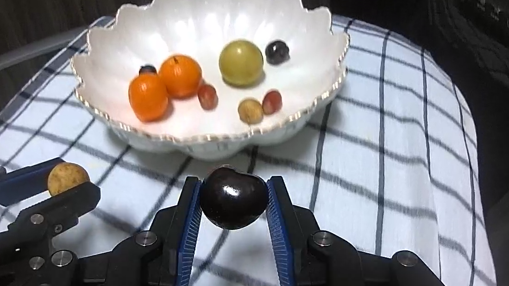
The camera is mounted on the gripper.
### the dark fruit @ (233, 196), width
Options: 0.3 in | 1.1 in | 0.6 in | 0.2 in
1.1 in

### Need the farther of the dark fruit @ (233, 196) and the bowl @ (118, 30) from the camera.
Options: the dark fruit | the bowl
the bowl

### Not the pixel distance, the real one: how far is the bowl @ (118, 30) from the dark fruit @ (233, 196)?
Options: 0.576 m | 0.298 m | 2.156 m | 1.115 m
0.298 m

